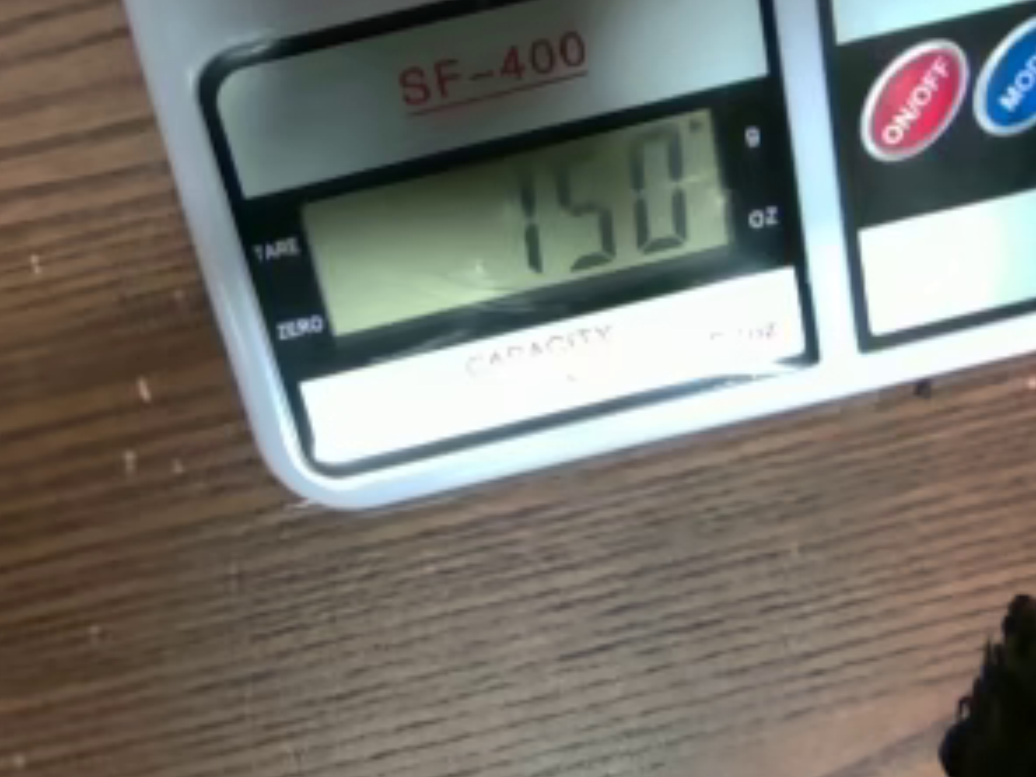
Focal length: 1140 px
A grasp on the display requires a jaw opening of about 17 millimeters.
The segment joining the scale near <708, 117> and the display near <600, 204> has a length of 17 millimeters.
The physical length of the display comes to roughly 51 millimeters.
